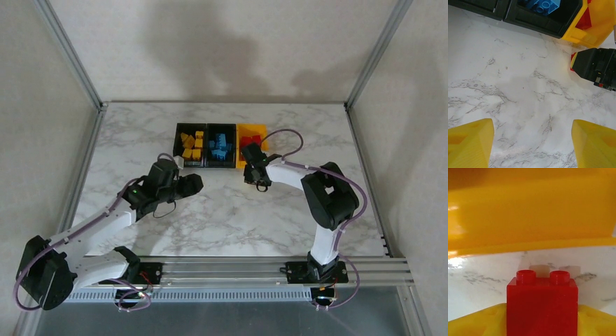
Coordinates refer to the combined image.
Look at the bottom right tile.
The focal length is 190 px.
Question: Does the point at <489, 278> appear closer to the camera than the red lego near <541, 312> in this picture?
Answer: No

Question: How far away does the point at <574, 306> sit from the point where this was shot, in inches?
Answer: Around 3.1in

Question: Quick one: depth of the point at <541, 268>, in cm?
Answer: Around 9.7cm

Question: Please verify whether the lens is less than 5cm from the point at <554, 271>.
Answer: No

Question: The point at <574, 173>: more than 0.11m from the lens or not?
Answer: No

